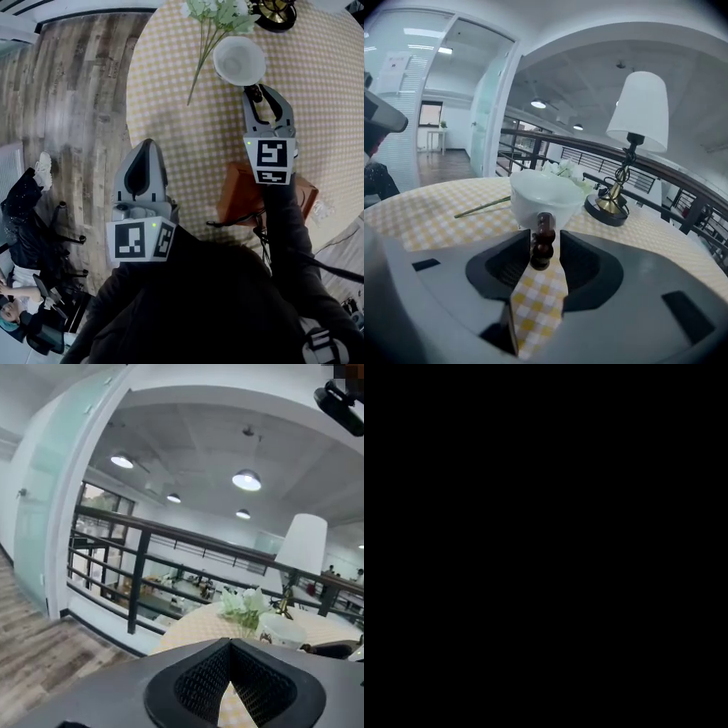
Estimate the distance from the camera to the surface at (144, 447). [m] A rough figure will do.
I'd say 3.8 metres.
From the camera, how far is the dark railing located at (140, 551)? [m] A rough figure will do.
1.1 metres.
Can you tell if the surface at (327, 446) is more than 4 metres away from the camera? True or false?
False
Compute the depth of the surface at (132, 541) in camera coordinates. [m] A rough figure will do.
The camera is 5.9 metres from the surface at (132, 541).
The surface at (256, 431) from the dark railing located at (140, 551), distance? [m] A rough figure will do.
I'd say 2.9 metres.
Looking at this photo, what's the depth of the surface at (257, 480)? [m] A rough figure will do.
About 2.1 metres from the camera.
